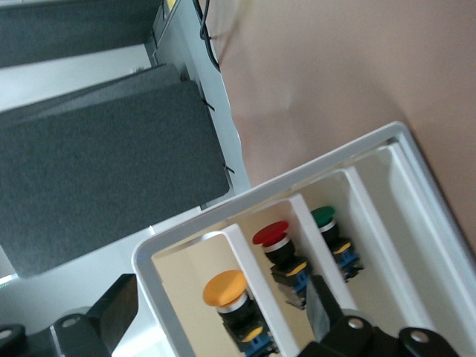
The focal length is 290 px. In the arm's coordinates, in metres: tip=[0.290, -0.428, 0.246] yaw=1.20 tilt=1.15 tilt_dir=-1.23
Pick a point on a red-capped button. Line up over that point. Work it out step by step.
Red-capped button: at (271, 234)
Going straight down, the gripper lands at: (469, 151)
Error right in the image ≈ -0.056 m
Error up in the image ≈ -0.061 m
Image right, in the arm's axes = (cos(yaw), sin(yaw)) = (cos(1.20), sin(1.20)) = (0.362, 0.932)
Image up, in the arm's axes = (-sin(yaw), cos(yaw)) = (-0.932, 0.362)
Move = error right × image right + error up × image up = -0.056 × (0.362, 0.932) + (-0.061) × (-0.932, 0.362) = (0.037, -0.074) m
New position = tip + move = (0.290, -0.428) + (0.037, -0.074) = (0.327, -0.502) m
Distance to move = √(0.037² + (-0.074)²) = 0.083 m
Lined up to begin with (within 0.02 m)? 0.083 ≥ 0.02, so no
